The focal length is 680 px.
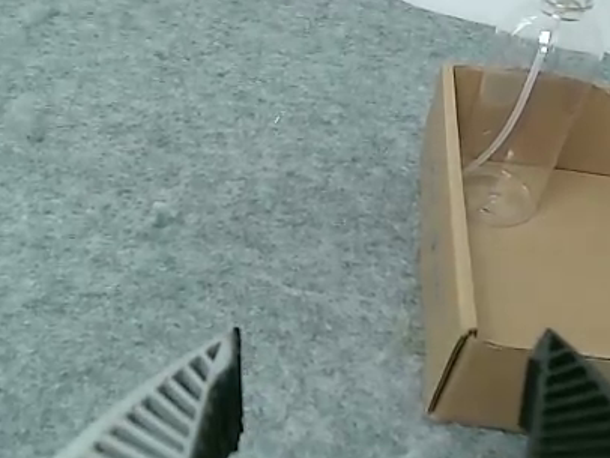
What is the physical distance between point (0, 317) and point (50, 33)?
0.676 ft

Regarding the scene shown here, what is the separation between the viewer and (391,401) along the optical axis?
21.7cm

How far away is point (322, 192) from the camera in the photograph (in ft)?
1.002

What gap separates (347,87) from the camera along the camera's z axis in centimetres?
37.2

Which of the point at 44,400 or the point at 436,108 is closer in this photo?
the point at 44,400

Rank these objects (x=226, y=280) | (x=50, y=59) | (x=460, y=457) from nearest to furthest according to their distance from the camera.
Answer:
(x=460, y=457)
(x=226, y=280)
(x=50, y=59)

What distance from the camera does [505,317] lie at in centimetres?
27.1

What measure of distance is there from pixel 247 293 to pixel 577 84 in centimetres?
15.3

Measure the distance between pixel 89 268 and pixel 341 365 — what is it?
0.343 ft

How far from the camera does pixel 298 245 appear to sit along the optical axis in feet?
0.918

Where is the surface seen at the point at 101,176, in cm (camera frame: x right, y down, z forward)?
(-8.9, -2.3, 30.0)

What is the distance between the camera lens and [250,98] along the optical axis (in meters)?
0.357

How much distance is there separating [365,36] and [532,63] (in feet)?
0.570

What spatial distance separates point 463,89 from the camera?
0.312m

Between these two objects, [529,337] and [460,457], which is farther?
[529,337]

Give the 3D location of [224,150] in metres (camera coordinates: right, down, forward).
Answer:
(-0.038, -0.037, 0.322)

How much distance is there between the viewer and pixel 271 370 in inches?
8.80

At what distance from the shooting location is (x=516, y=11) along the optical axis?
26.7 centimetres

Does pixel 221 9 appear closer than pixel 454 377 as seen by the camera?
No

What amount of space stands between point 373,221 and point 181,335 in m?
0.101

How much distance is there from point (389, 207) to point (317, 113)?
0.076m

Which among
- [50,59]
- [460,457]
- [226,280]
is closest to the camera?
[460,457]

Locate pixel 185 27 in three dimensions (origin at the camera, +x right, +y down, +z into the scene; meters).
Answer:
(-0.070, -0.119, 0.403)
